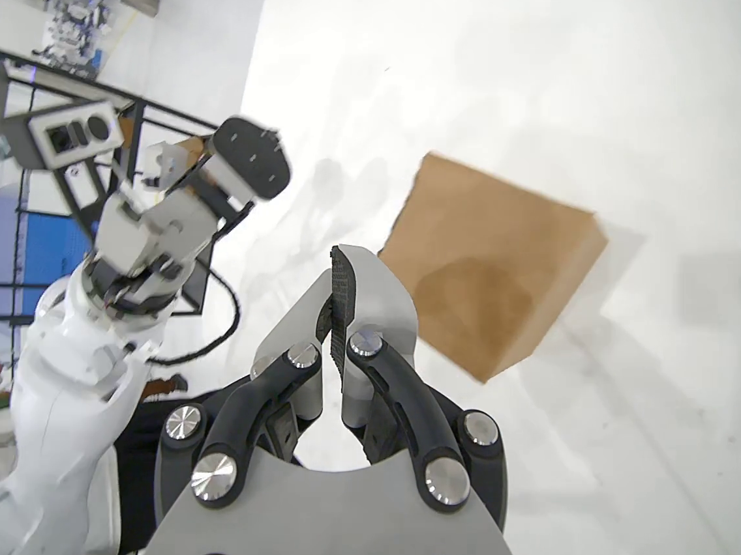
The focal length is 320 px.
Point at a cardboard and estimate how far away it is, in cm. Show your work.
Pixel: (488, 257)
Opposite edges: (444, 354), (521, 188)
Apparent span = sqrt((521 - 444)^2 + (354 - 188)^2) = 183 px
True span: about 7.9 cm
Depth = focal length * true span / apparent span = 320 * 7.9 / 183 = 13.8 cm
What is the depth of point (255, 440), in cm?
6.5
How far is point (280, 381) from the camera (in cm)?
8.1
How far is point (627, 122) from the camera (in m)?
0.16
